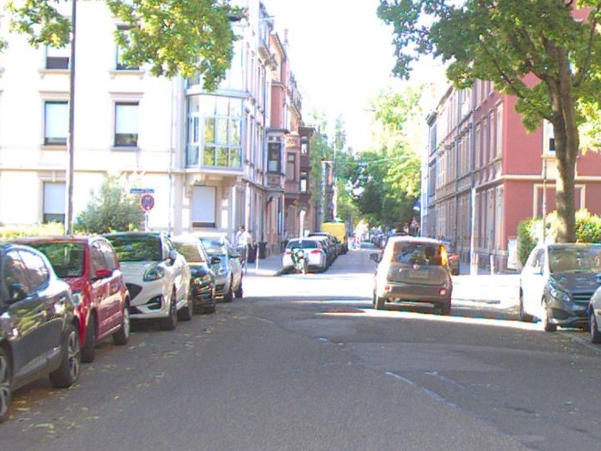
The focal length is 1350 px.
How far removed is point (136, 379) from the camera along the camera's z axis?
14.8 metres

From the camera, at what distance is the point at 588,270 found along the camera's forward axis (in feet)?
82.4

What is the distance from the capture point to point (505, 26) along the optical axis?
30262 millimetres

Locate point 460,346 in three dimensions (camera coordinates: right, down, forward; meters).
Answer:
(2.19, 1.58, 18.43)

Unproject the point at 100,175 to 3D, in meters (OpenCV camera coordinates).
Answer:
(-8.80, -2.09, 61.42)

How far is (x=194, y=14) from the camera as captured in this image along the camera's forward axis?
3843cm

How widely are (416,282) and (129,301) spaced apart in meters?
10.2

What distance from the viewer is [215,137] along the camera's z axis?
198ft

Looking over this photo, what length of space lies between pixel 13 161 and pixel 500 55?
33.9 metres

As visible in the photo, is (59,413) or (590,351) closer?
(59,413)

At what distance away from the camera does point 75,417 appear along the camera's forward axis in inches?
466

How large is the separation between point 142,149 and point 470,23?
102ft

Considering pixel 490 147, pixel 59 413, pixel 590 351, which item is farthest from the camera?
pixel 490 147

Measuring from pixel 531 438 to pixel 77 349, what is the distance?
5.63 metres

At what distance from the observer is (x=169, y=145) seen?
60.8 m

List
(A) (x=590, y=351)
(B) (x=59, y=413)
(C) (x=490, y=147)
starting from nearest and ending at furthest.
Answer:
(B) (x=59, y=413) < (A) (x=590, y=351) < (C) (x=490, y=147)

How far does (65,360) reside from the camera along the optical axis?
13.9 metres

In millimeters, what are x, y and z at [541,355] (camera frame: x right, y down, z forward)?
(3213, 1658, 17864)

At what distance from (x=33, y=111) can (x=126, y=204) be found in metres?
11.1

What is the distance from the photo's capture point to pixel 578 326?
25334mm

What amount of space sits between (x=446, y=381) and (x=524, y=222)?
42670 mm
